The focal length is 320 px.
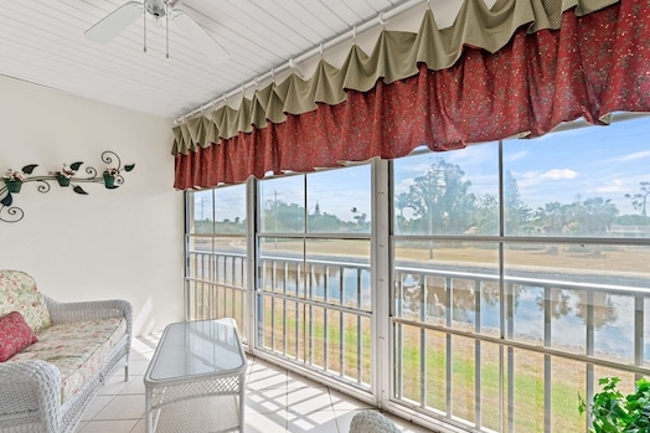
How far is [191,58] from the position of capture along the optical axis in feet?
8.04

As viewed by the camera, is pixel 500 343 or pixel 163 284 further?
pixel 163 284

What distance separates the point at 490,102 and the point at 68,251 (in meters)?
3.64

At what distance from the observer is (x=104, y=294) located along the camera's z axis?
3.15m

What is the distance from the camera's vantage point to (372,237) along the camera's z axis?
2.22 m

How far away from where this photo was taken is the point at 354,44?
204cm

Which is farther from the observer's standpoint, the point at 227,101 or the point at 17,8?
the point at 227,101

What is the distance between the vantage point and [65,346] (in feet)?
6.37

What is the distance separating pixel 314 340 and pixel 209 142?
2.14 metres

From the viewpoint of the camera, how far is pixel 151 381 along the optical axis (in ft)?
5.18

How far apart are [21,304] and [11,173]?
114 cm

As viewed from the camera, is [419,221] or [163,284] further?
[163,284]

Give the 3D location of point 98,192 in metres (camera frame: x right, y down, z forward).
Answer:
(-2.32, -0.24, 3.17)

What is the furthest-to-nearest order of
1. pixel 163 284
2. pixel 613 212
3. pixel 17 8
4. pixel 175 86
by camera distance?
pixel 163 284
pixel 175 86
pixel 17 8
pixel 613 212

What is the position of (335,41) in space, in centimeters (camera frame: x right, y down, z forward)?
(6, -117, 222)

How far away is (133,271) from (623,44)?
4.01 meters

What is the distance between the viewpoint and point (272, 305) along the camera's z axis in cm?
301

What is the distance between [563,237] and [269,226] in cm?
219

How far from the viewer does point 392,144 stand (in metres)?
1.91

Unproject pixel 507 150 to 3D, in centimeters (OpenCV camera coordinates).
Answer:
(96, -34, 177)

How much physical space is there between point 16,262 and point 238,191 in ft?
6.68

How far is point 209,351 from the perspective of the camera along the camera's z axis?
2.03m

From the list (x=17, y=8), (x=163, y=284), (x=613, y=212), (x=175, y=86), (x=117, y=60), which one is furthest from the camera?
(x=163, y=284)
